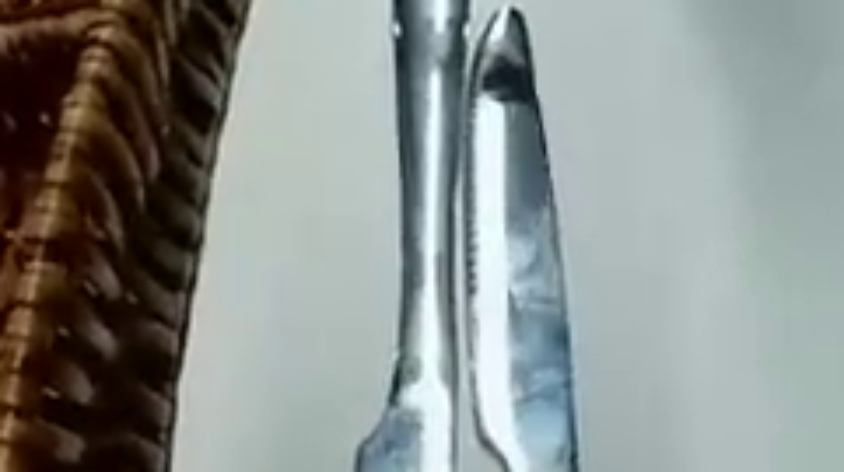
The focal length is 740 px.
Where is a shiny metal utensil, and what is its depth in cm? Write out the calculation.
Pixel: (520, 305)
Edges: (469, 362), (567, 356)
Span in pixels = sqrt((567 - 469)**2 + (362 - 356)**2) = 98 px
Actual span ~ 1.8 cm
Depth = focal length * actual span / span in pixels = 740 * 1.8 / 98 = 13.6 cm
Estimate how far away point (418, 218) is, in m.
0.15
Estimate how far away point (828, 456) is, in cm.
12.7
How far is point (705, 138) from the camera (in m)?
0.15
